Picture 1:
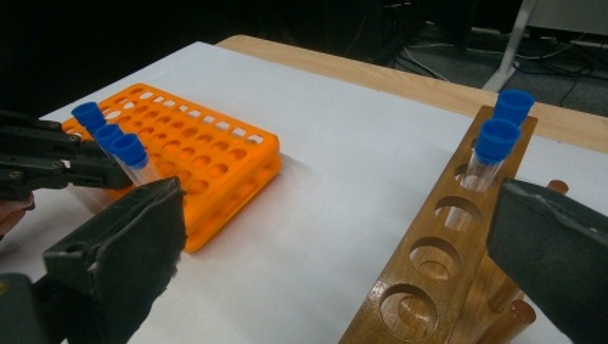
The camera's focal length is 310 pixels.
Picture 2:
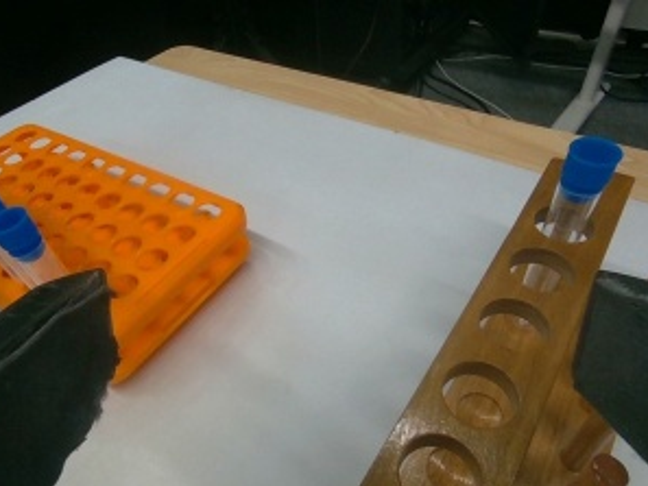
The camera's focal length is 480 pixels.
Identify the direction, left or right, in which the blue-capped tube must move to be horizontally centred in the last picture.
right

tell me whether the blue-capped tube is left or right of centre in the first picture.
left

